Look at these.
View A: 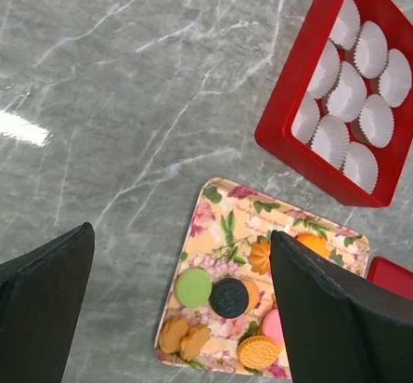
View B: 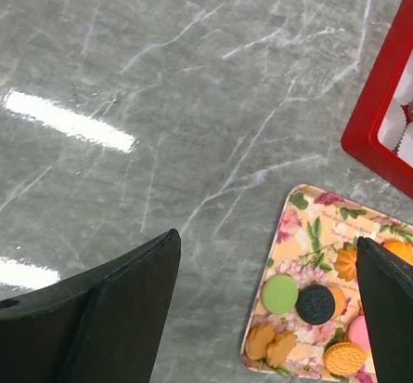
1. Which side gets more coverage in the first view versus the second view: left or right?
right
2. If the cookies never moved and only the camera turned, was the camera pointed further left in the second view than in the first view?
yes
